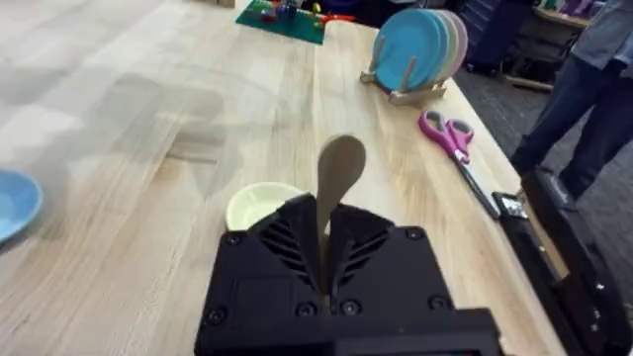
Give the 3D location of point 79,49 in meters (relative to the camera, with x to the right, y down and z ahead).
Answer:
(-0.295, -0.151, 0.442)

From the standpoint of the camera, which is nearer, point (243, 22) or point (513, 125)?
point (243, 22)

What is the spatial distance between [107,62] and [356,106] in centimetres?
31.7

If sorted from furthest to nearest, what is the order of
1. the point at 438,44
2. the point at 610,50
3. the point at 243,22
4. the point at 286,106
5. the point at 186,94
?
the point at 610,50 → the point at 243,22 → the point at 438,44 → the point at 286,106 → the point at 186,94

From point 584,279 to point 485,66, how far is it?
11.861 feet

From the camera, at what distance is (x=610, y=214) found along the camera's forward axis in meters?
2.007

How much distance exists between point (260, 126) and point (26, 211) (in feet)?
0.733

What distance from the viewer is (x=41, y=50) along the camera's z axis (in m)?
0.419

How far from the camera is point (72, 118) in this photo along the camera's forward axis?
34.2 centimetres

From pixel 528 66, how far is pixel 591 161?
2515mm

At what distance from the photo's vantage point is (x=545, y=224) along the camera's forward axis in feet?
1.051

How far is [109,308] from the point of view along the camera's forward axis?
0.217 m

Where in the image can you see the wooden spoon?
(333, 188)

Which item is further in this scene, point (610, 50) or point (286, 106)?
point (610, 50)

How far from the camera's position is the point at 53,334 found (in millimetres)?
199

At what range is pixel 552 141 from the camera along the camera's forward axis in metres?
1.643

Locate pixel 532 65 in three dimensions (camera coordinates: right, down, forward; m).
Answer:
(2.133, -1.081, 3.639)

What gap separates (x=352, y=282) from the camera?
0.394 feet
